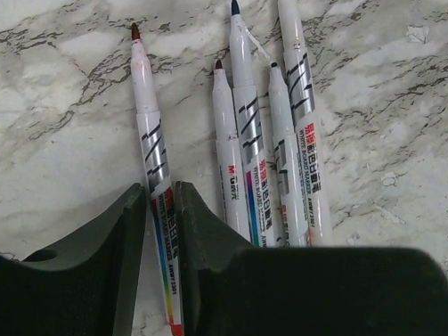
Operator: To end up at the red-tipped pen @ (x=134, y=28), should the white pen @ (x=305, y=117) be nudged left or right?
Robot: left
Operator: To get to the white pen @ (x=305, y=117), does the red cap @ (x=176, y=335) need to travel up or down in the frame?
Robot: up
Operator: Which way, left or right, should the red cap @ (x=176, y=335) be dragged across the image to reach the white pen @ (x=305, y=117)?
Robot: right
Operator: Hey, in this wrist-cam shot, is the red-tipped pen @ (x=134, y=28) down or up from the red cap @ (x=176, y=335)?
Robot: up
